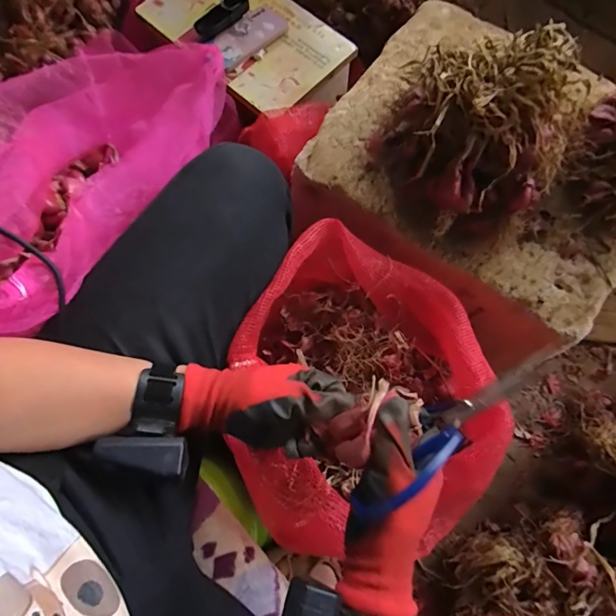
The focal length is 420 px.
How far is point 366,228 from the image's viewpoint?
1.891 ft

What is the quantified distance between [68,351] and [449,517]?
427 mm

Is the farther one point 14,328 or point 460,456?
point 460,456

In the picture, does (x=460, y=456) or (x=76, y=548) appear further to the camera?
(x=460, y=456)

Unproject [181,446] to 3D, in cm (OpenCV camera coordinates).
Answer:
(-10.1, 11.1, 33.4)

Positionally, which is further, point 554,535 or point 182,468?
point 554,535

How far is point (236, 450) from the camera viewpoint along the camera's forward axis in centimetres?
54.1

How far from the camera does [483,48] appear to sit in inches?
17.95

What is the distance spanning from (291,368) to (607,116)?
1.637 feet

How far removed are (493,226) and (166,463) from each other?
43.7cm

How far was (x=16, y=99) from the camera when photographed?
0.495 metres

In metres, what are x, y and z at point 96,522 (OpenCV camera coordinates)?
(-0.161, 0.163, 0.318)

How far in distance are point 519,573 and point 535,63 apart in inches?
25.19

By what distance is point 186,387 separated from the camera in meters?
0.356

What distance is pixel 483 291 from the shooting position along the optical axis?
0.540m

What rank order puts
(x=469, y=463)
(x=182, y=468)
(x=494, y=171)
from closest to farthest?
1. (x=182, y=468)
2. (x=469, y=463)
3. (x=494, y=171)

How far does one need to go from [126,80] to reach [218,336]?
35.6 cm

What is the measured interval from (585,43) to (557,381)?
3.229 ft

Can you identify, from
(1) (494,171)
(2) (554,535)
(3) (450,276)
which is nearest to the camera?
(1) (494,171)

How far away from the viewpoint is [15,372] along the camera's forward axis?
308 millimetres

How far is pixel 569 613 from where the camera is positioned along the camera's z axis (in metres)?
0.574

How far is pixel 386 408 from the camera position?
0.321m

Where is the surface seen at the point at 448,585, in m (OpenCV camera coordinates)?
(0.212, 0.420, 0.634)
